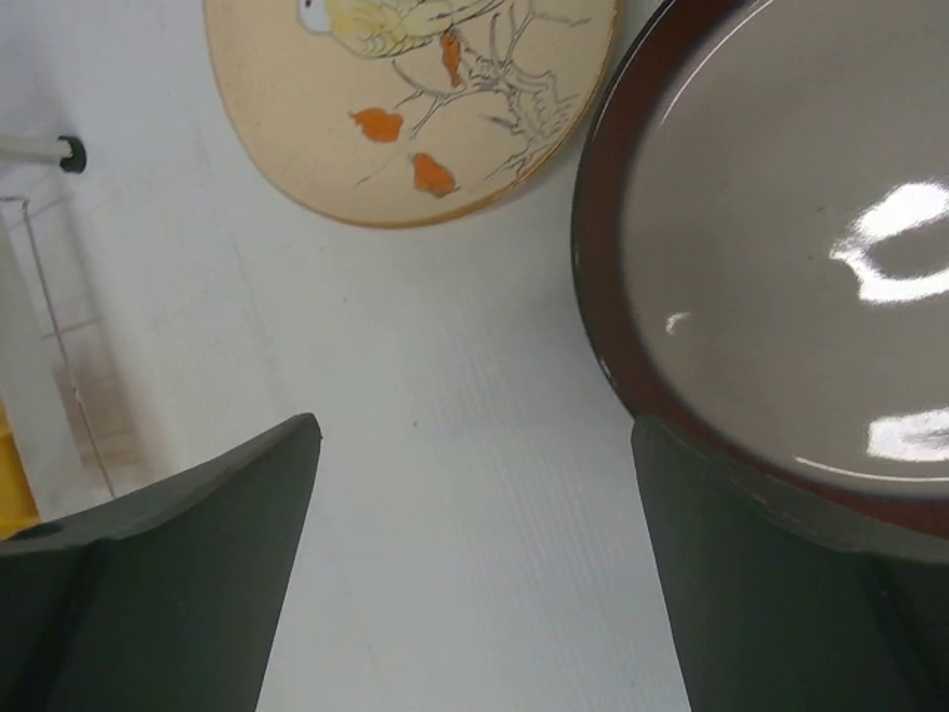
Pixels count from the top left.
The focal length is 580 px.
required lateral move for the plate at <390, 111> = left
axial distance tip to the plate at <390, 111> (centimetres) = 16.9
